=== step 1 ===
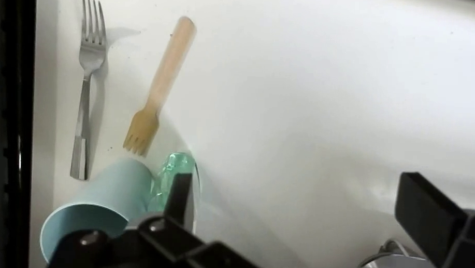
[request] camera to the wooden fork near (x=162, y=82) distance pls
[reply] approximately 403 mm
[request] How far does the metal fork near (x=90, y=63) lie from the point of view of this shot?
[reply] approximately 390 mm
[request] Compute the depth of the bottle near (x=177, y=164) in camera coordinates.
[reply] approximately 411 mm
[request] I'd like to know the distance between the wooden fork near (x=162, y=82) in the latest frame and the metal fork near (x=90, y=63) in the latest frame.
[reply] approximately 76 mm
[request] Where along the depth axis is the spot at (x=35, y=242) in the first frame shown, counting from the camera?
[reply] approximately 476 mm
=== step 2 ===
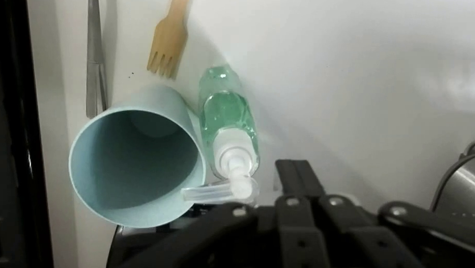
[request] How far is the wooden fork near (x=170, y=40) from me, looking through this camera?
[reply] approximately 343 mm
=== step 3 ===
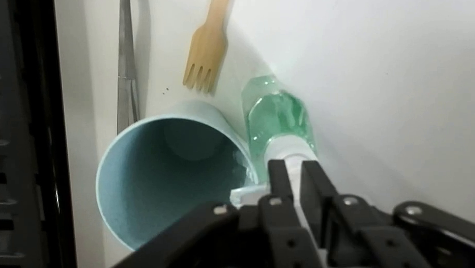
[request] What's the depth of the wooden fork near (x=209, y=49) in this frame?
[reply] approximately 309 mm
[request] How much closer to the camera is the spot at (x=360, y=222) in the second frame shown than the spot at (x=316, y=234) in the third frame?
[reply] 28 mm
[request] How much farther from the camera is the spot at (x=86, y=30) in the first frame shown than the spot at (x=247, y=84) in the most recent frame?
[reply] 60 mm
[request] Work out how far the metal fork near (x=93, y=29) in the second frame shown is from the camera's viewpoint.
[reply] approximately 328 mm
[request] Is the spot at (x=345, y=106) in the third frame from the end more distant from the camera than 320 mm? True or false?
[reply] true
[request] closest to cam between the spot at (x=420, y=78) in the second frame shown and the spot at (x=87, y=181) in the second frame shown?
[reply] the spot at (x=87, y=181) in the second frame shown
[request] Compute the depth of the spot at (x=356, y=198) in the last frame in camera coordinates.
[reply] approximately 130 mm
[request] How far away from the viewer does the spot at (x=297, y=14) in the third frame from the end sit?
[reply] approximately 382 mm
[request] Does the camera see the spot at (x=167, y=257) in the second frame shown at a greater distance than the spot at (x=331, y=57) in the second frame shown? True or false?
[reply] false
